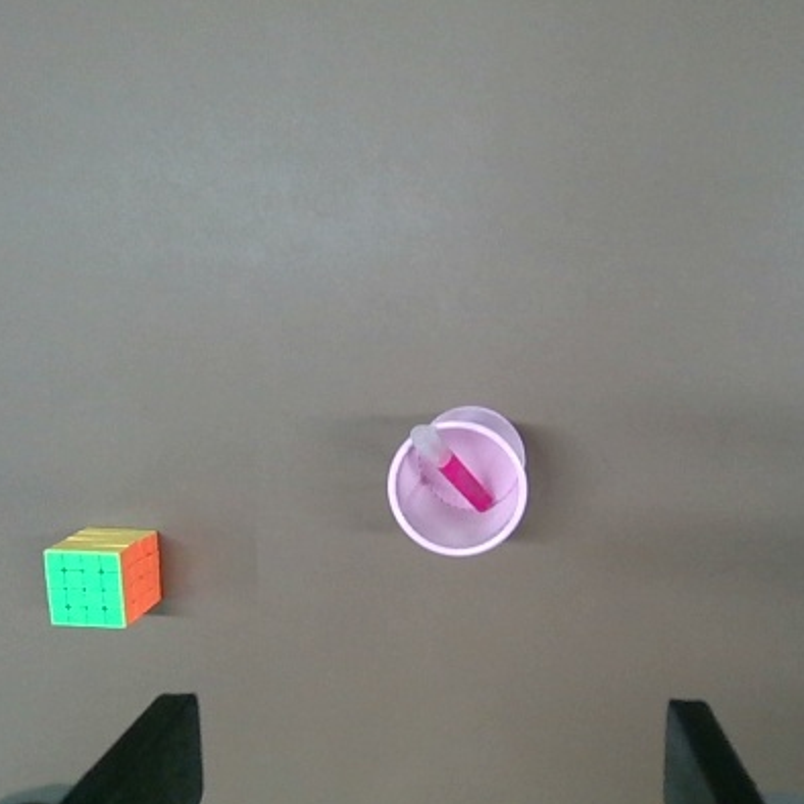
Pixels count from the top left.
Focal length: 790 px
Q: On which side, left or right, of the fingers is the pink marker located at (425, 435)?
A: left
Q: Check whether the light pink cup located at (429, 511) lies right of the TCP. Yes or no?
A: no
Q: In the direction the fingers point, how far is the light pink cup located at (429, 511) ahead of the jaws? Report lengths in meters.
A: about 0.405 meters
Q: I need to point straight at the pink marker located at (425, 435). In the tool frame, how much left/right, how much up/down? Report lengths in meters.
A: left: 0.027 meters; up: 0.041 meters
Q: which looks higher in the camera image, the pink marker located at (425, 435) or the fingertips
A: the pink marker located at (425, 435)
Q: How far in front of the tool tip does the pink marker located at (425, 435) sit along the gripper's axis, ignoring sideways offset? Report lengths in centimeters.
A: about 34.3 centimeters
